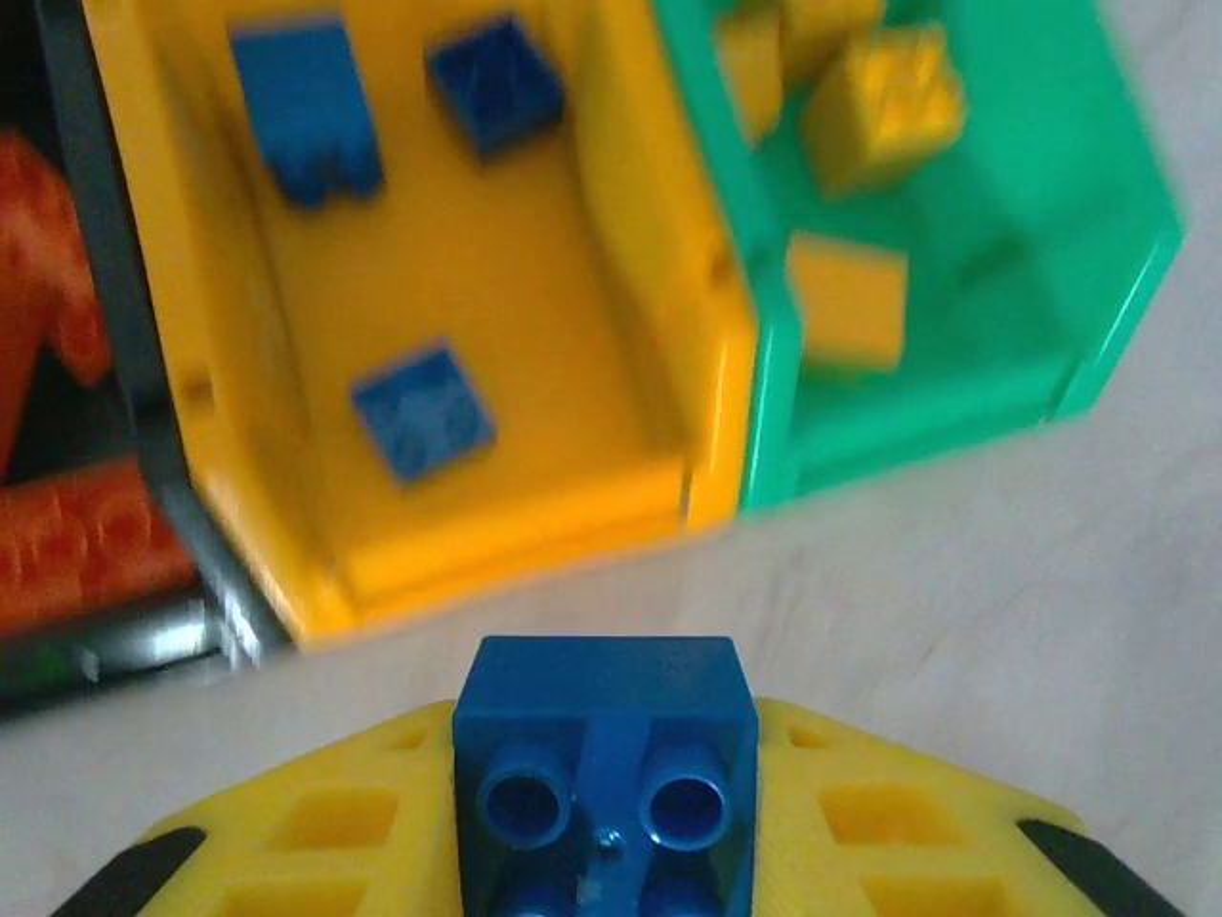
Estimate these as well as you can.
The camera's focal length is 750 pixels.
<question>Would a ruler show the yellow brick at (884, 109) as wider than 0.02 m?</question>
<answer>yep</answer>
<question>How long would a straight line from the blue lego at (308, 106) to the green container at (1037, 230) be?</question>
<answer>0.206 m</answer>
<question>How far from the yellow brick at (884, 109) is the blue brick at (503, 94)?</question>
<answer>0.114 m</answer>
<question>What's the camera depth reading for the green container?</question>
<answer>0.211 m</answer>
